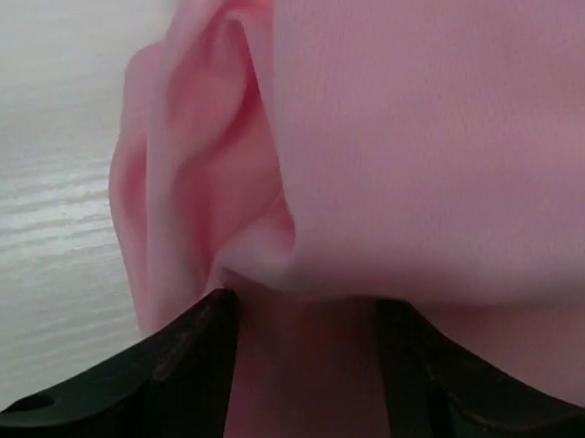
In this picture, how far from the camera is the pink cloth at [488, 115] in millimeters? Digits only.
121
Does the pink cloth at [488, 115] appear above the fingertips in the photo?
yes
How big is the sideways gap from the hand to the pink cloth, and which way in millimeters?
right by 42
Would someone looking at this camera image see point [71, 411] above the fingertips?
no
